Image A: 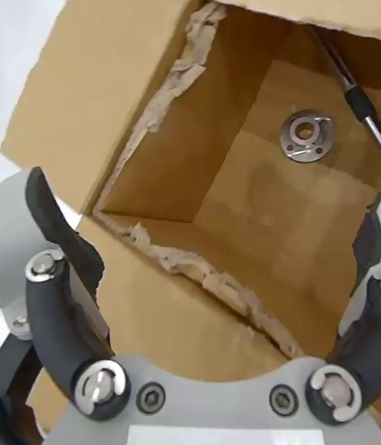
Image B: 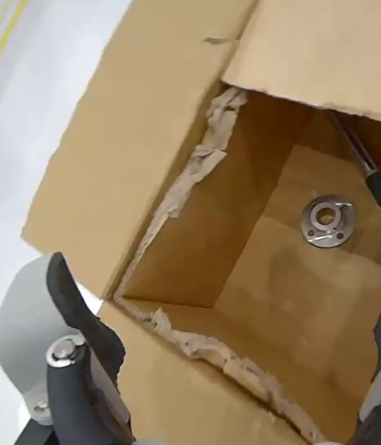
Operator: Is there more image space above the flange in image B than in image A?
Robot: yes
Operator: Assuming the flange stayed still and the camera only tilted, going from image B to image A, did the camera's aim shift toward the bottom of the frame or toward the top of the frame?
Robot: toward the bottom of the frame
